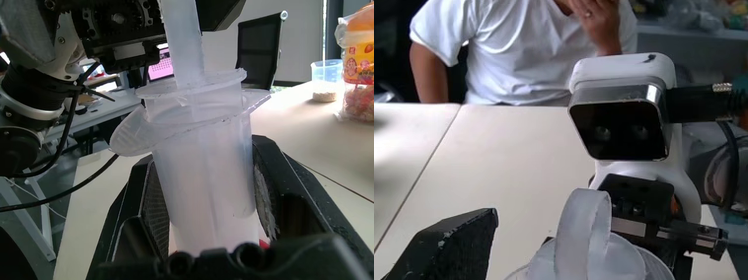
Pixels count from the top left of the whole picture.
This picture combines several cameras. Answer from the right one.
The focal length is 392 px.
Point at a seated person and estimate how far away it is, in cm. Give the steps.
Pixel: (536, 26)
Edges: (410, 31), (637, 31)
Size in the image = 637 - 410 = 227 px
Real size ≈ 56.7 cm
Distance from the camera = focal length · real size / size in the image = 392 · 56.7 / 227 = 97.9 cm
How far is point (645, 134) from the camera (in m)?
0.172
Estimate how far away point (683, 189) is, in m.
0.202
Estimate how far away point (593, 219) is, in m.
0.105
